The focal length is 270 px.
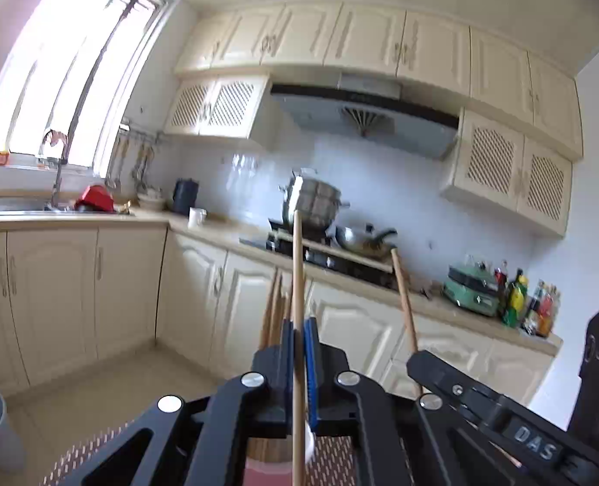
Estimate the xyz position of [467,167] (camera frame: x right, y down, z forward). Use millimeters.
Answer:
(830, -387, 1103)

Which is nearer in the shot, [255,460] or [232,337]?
[255,460]

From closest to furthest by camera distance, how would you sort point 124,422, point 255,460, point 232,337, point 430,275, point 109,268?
point 255,460 < point 124,422 < point 109,268 < point 232,337 < point 430,275

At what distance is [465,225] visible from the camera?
4.611 feet

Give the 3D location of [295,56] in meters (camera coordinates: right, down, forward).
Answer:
(-0.018, -1.051, 1.229)

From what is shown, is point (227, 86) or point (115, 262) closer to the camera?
point (115, 262)

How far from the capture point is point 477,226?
137.9cm

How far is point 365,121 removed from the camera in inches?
51.20

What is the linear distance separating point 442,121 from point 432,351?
979 mm

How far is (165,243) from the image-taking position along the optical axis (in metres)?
1.324

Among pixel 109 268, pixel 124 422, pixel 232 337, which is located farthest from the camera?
pixel 232 337

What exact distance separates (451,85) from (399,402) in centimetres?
143.5

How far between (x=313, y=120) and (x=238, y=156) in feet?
2.137

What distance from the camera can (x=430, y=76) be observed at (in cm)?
102.1

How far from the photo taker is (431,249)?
147.2cm

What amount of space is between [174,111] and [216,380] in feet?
6.021

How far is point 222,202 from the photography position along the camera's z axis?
1921mm

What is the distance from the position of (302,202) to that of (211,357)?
3.073ft

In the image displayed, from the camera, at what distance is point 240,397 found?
6.6 cm

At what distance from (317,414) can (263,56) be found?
169.6 cm

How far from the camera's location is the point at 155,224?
121.6 cm

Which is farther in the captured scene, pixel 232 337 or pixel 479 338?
pixel 232 337

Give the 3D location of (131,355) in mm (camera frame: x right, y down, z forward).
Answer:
(-958, 625, 1199)
